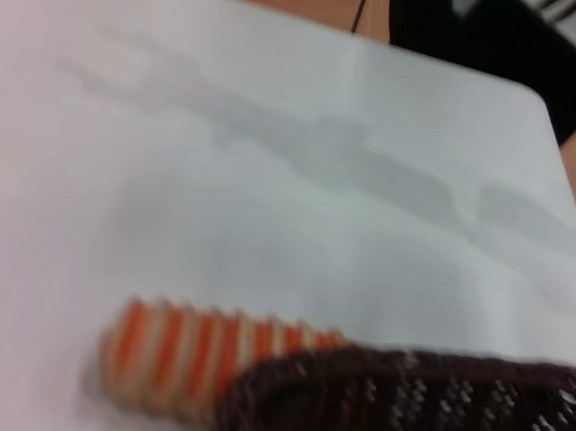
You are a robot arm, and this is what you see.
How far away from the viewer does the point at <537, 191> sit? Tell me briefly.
Around 0.670m.
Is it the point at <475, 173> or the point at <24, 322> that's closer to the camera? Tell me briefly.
That's the point at <24, 322>.
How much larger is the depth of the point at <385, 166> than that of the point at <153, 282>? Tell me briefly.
Close to 0.165m.
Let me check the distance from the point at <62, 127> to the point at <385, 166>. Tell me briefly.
Approximately 0.268m.
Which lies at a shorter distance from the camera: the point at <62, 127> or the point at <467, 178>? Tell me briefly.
That's the point at <62, 127>.
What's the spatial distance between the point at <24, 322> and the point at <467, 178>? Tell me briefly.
The distance is about 0.402m.
